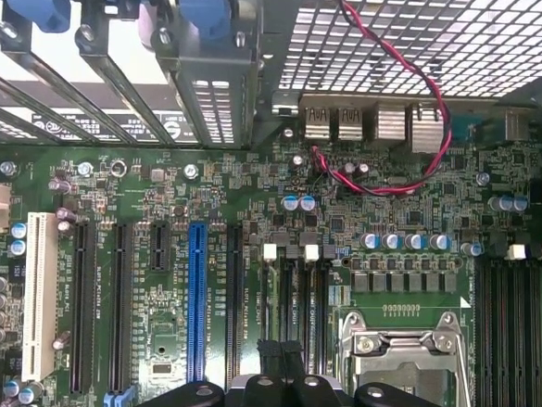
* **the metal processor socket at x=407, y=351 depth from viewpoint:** 20.1cm
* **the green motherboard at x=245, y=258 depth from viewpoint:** 20.5cm
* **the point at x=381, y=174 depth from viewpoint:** 21.5cm
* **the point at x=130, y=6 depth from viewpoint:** 9.7cm
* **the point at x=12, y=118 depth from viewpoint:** 15.7cm
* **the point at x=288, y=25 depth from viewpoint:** 11.8cm
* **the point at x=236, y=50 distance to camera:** 10.0cm
